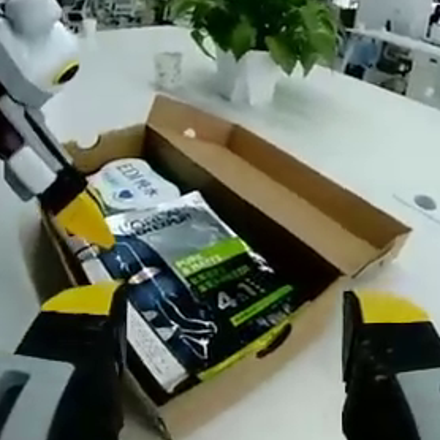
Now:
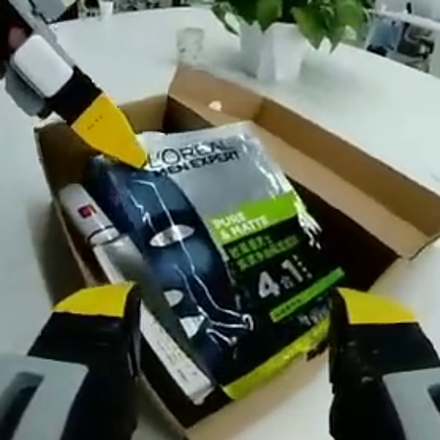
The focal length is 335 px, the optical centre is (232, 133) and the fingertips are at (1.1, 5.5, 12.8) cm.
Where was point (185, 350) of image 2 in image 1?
[165, 346]
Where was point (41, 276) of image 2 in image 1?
[30, 279]
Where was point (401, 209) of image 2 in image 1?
[356, 228]
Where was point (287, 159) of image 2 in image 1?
[251, 183]
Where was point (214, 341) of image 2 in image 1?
[186, 342]
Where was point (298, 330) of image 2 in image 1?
[257, 331]
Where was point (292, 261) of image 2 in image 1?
[245, 283]
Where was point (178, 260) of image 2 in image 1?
[150, 290]
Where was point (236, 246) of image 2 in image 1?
[196, 276]
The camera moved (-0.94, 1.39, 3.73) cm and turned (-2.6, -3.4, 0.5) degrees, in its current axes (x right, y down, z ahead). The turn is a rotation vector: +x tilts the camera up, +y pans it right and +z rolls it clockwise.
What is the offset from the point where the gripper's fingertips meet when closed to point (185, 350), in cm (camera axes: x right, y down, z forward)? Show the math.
Match in image 1: (165, 346)
Lens distortion: too large to triangulate
Depth by eye ≈ 13.8 cm
Right of the camera ≈ -2.3 cm
Down from the camera ≈ 10.6 cm
From the fingertips = (right, down, depth) − fingertips = (-2.3, 10.6, 13.8) − (1.1, 5.5, 12.8) = (-3.4, 5.1, 1.0) cm
Would the fingertips close on that exact spot? no
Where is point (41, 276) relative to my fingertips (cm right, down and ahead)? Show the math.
Match in image 1: (30, 279)
Lens distortion: too large to triangulate
Depth by eye ≈ 23.5 cm
Right of the camera ≈ -16.4 cm
Down from the camera ≈ 12.3 cm
From the fingertips = (right, down, depth) − fingertips = (-16.4, 12.3, 23.5) − (1.1, 5.5, 12.8) = (-17.5, 6.8, 10.7) cm
Would the fingertips close on that exact spot? no
